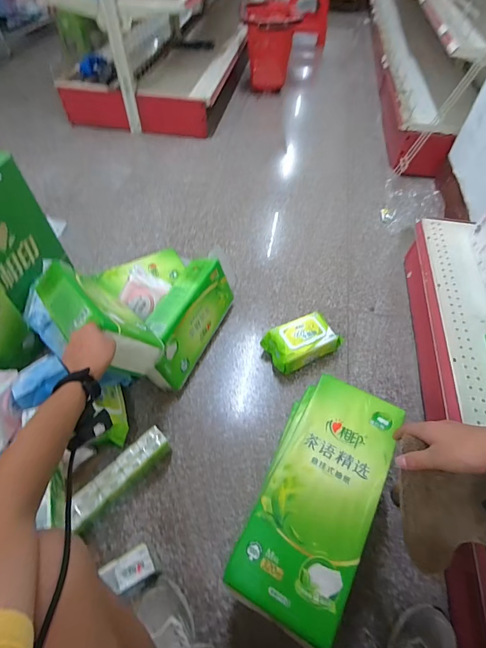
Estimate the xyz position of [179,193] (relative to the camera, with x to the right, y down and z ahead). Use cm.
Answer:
(-26.8, -55.2, 139.8)

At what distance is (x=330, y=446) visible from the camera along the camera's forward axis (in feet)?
1.778

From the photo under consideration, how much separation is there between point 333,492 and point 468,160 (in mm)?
1271

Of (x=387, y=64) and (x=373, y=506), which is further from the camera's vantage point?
(x=387, y=64)

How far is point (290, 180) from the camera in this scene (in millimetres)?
1489

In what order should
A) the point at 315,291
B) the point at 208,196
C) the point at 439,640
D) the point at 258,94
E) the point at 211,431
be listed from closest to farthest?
the point at 439,640 → the point at 211,431 → the point at 315,291 → the point at 208,196 → the point at 258,94

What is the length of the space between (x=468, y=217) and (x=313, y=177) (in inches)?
25.65

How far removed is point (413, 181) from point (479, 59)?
45.4cm

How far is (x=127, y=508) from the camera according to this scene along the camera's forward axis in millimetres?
734

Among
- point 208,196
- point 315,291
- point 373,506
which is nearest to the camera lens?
point 373,506

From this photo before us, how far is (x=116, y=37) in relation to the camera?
1394 millimetres

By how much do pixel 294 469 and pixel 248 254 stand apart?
0.837 m

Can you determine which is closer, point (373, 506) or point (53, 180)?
point (373, 506)

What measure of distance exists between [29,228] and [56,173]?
2.493 ft

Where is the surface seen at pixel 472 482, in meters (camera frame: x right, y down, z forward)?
(0.268, 0.184, 0.385)

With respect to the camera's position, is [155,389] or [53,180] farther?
[53,180]

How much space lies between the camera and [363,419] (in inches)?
22.31

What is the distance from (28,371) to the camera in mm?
789

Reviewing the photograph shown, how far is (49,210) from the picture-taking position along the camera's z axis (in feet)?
4.409

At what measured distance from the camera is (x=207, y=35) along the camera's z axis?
1981 millimetres

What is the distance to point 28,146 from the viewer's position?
1.804 m

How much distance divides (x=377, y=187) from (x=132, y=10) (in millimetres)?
1254

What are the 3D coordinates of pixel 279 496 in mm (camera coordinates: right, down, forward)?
(55, 259, 497)
